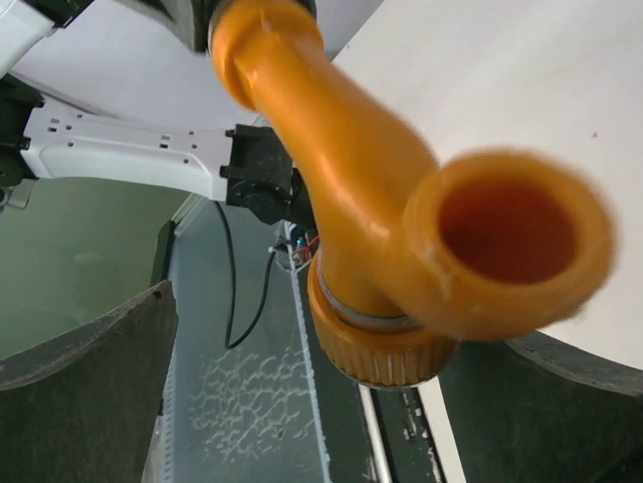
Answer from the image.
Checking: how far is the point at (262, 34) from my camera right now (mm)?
About 93 mm from the camera.
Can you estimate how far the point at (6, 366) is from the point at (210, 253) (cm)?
Looks like 70.9 cm.
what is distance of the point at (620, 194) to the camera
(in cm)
The point at (620, 194) sits about 30.2 cm away.
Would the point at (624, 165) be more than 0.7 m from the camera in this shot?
No
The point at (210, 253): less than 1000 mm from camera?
Yes
